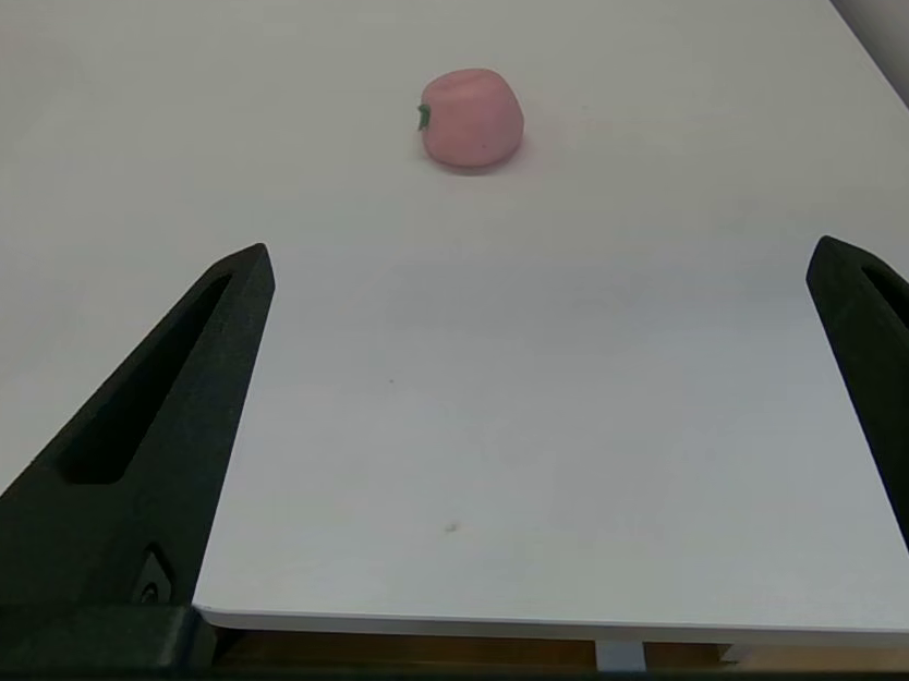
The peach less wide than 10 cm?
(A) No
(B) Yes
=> B
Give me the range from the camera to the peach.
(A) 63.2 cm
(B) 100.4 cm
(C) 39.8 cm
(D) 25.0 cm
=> C
